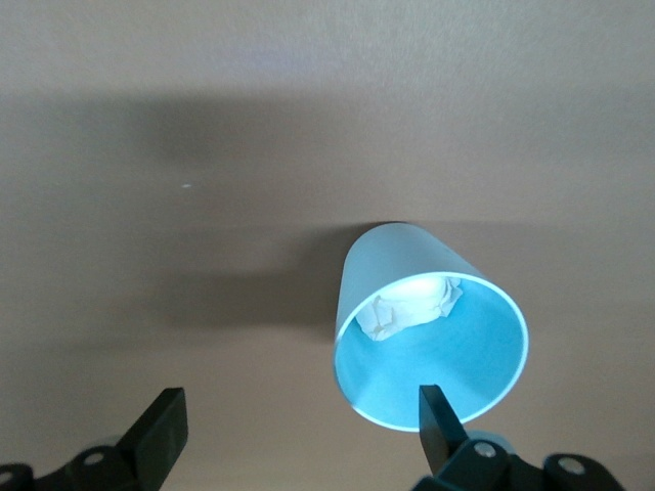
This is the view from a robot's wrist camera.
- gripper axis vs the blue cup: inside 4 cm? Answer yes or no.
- no
